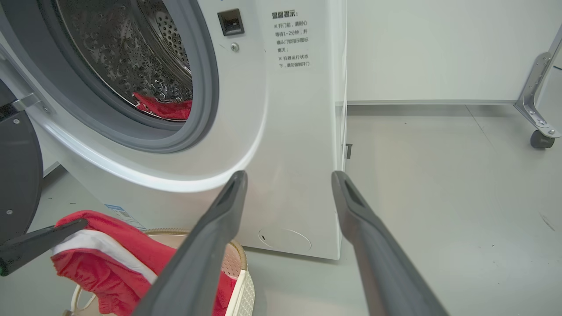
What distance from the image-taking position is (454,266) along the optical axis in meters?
0.402

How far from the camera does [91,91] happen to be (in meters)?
0.366

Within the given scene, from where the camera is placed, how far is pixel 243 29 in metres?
0.199

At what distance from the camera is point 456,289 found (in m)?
0.372

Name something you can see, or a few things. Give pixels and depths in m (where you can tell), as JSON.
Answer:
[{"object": "door", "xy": [17, 175]}, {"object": "steel drum", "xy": [132, 48], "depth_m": 0.533}]

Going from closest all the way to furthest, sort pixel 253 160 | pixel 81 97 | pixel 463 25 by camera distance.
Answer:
pixel 253 160, pixel 81 97, pixel 463 25

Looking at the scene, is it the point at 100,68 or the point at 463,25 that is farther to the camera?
the point at 463,25

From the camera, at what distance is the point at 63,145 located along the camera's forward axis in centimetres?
38.2

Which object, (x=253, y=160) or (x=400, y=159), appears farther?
(x=400, y=159)

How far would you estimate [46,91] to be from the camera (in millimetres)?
322

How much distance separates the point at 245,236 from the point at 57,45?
1.500 feet

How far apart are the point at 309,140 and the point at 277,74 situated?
7.9 cm

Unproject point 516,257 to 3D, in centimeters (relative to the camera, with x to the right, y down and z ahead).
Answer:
(45.6, 16.3, 38.6)

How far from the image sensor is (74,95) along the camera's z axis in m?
0.342

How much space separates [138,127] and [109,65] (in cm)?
19.6

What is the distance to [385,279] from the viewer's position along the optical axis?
0.193 ft

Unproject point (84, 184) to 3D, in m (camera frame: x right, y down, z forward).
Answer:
(-0.442, 0.026, 0.470)

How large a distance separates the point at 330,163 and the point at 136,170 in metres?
0.357
